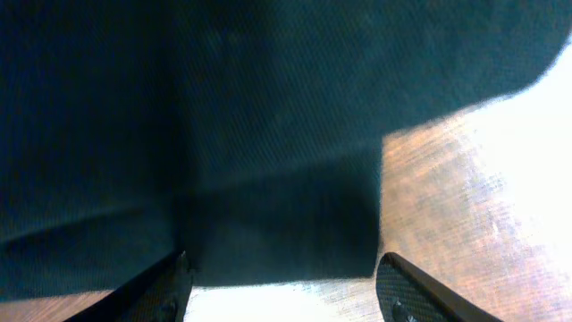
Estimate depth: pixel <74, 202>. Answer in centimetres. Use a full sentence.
In camera coordinates, pixel <74, 202> has a depth of 9.2 cm.

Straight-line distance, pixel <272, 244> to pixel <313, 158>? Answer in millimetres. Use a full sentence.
A string stretched from pixel <272, 244> to pixel <313, 158> would measure 34 mm.

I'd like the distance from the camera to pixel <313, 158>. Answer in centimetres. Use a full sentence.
The range from the camera to pixel <313, 158> is 8.2 cm.

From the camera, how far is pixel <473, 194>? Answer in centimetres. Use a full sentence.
From the viewpoint of this photo, pixel <473, 194> is 8.3 cm away.

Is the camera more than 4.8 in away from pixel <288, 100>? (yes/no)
no

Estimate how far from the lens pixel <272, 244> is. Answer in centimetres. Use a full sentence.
The camera sees pixel <272, 244> at a depth of 9.5 cm.

